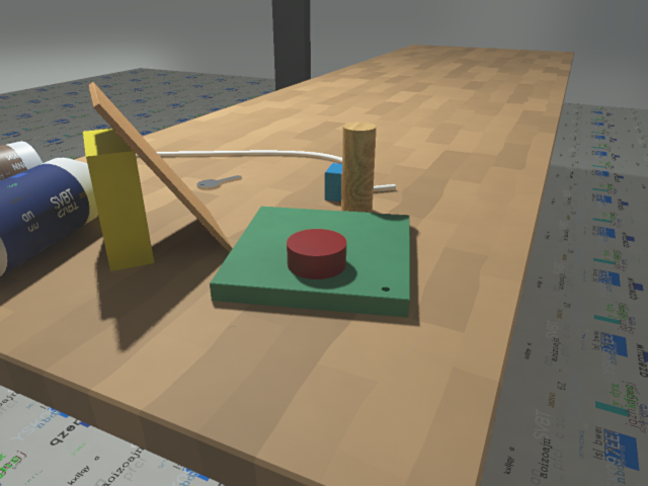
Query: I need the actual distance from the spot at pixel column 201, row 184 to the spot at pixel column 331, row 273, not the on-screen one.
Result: roughly 25.9 cm
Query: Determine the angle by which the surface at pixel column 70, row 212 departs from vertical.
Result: roughly 1 degree
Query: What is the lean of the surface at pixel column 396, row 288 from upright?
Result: roughly 90 degrees
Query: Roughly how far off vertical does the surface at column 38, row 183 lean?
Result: roughly 59 degrees
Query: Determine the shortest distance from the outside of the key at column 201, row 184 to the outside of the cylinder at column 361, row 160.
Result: roughly 14.2 cm
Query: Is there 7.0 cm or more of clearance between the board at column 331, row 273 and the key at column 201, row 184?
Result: yes
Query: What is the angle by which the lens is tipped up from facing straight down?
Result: roughly 63 degrees
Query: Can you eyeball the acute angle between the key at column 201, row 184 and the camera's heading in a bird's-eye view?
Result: roughly 41 degrees
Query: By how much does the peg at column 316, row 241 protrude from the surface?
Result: roughly 1.9 cm
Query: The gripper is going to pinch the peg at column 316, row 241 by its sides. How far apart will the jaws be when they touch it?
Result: roughly 4.4 cm
